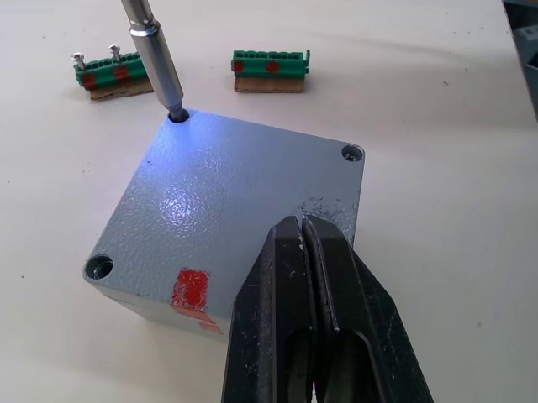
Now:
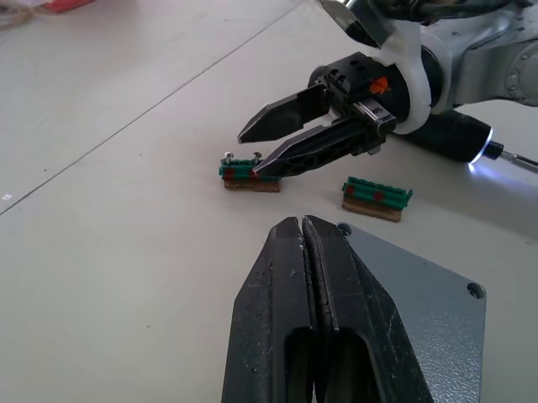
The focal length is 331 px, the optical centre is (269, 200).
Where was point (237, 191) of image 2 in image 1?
[107, 100]
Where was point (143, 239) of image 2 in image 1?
[3, 184]
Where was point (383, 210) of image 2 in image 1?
[282, 82]
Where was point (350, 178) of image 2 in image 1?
[235, 52]
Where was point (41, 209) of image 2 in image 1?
out of view
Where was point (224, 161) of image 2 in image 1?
[77, 67]
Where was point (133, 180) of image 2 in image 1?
out of view
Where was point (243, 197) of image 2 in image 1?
[117, 107]
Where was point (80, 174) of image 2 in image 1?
out of view
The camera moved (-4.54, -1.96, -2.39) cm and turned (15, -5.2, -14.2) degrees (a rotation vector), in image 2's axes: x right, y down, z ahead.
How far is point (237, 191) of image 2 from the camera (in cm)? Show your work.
In image 1: (107, 100)
Lens distortion: small
With the camera's turn undone = (107, 100) rotated by (-15, 5.2, 14.2) degrees = (166, 161)
Disparity in x = 166 - 237 = -71 px
Pixels from centre = 166 - 269 = -103 px
Depth = (focal length · move right - pixels from centre · move ahead) / disparity = (331 · (-4.54) - (-103) · (-2.39)) / (-71) = (-1502.74 - 246.17) / (-71) = -1748.91 / (-71) = 24.6 cm
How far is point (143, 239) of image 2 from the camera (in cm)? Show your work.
In image 1: (3, 184)
Lens distortion: too large to triangulate
Depth ≈ 21.2 cm
